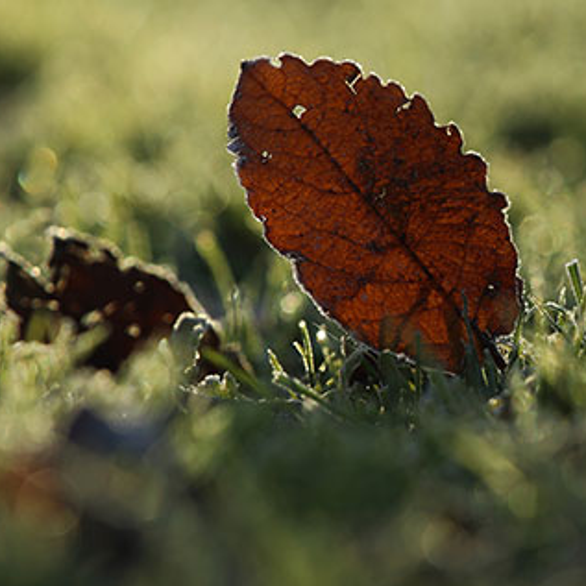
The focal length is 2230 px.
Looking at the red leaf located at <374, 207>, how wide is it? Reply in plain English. I'd estimate 39 millimeters.
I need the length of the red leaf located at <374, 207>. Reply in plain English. 67 millimeters, roughly.
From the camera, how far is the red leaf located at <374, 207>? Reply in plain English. That's 402 millimeters.
